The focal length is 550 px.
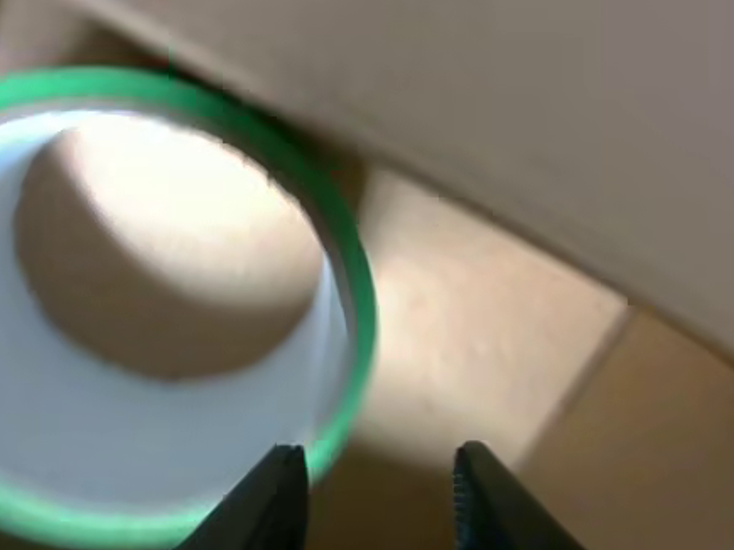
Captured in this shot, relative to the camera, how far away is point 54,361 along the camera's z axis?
0.455 feet

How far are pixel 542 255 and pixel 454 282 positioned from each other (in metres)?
0.027

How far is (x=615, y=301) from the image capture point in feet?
0.558

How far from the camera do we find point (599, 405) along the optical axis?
6.61 inches

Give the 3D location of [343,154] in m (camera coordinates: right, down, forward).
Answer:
(-0.006, -0.031, 0.142)

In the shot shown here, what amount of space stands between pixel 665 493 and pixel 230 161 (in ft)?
0.458

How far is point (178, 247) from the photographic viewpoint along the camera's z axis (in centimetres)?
14.4

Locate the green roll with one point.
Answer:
(351, 302)

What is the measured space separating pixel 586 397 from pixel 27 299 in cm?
16.2

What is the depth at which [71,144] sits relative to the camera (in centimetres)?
13.1

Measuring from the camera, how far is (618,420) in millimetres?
159

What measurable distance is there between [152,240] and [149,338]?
0.090 ft

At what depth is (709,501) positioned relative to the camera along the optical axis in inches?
4.99

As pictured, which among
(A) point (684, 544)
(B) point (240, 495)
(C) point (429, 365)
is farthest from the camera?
(C) point (429, 365)

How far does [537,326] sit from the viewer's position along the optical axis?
0.169m

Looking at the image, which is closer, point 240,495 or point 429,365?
point 240,495

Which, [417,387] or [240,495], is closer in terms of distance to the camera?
[240,495]

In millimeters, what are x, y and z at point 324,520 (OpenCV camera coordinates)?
(-14, 81, 180)
